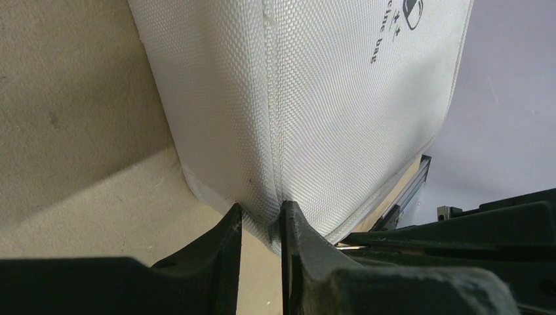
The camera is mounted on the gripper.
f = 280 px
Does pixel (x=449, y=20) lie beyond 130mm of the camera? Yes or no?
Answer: yes
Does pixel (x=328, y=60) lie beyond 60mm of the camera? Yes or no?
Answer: yes
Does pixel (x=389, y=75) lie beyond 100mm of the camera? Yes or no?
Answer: yes
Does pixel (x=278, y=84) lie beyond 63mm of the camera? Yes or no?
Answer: yes
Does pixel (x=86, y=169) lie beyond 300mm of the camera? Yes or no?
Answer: no
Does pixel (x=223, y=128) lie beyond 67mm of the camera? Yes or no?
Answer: yes
